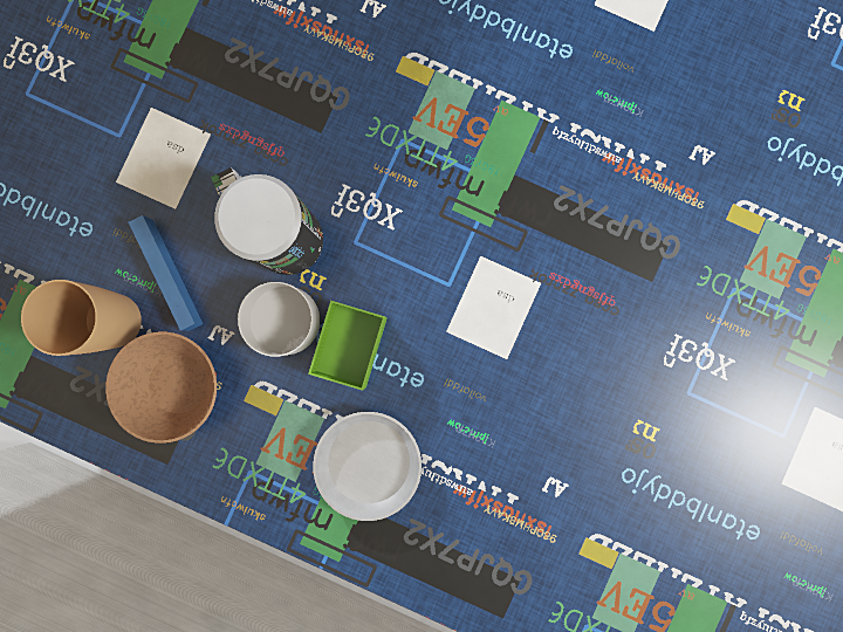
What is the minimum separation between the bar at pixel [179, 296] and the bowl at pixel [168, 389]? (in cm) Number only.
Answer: 1.1
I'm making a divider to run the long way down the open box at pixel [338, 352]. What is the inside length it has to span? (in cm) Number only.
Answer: 6.5
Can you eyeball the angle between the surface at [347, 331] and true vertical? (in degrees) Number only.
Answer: 90
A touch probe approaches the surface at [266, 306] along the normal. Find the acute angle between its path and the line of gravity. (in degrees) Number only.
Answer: 0
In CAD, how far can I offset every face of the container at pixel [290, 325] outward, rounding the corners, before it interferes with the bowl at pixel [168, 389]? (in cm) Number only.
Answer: 3.3
